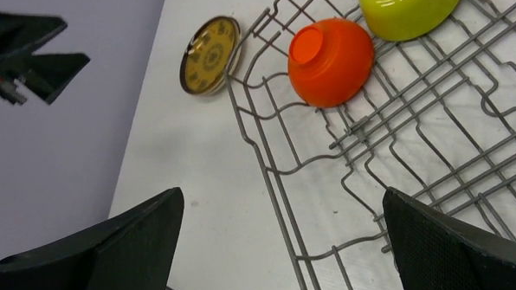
Query: How far ahead along the tool axis is the dish rack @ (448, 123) from the TCP in meters? Number only.
Result: 0.143
Query: I need to center on the dish rack. Shift left or right?
Result: right
